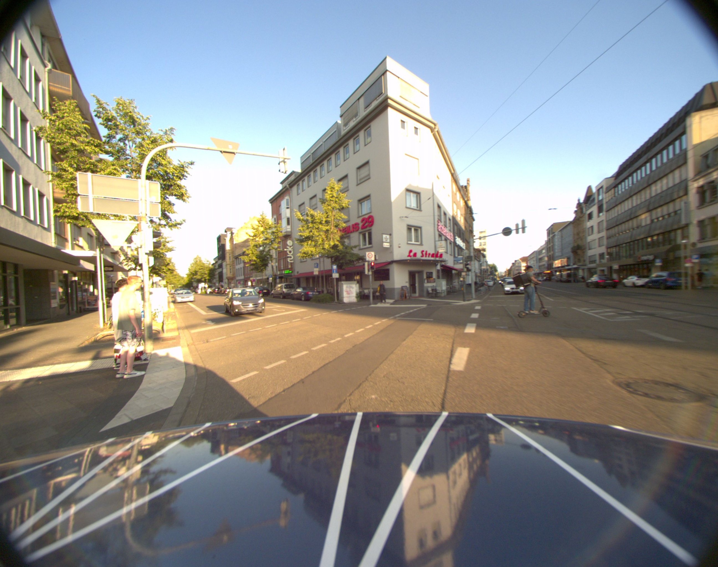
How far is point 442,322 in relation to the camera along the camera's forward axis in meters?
9.12

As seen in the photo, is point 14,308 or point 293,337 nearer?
point 293,337

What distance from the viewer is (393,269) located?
20584 mm

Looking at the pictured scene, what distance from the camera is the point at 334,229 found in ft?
74.0

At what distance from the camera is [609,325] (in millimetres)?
7452

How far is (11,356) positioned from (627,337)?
605 inches

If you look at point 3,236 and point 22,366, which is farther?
point 3,236

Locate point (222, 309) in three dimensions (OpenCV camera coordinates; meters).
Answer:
(-9.93, 1.68, 18.21)

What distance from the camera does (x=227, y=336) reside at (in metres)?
8.72

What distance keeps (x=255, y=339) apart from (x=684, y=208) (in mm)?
43838

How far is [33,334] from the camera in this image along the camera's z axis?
9879mm

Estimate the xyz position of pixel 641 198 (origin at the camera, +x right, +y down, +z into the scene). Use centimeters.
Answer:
(3992, -1251, 3587)

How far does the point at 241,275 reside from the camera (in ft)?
211

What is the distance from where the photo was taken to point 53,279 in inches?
553

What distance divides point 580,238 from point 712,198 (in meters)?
45.1

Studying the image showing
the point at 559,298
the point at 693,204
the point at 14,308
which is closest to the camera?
the point at 14,308

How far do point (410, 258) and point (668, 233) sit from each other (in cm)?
3426

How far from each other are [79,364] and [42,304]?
13.1 meters

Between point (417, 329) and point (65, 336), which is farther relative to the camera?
point (65, 336)

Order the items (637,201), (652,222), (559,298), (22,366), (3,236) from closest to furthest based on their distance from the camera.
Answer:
(22,366) → (3,236) → (559,298) → (652,222) → (637,201)

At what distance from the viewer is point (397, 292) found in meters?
20.7

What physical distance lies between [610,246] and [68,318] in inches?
2773

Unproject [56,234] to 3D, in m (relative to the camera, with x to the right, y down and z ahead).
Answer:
(-17.70, -2.98, 14.68)
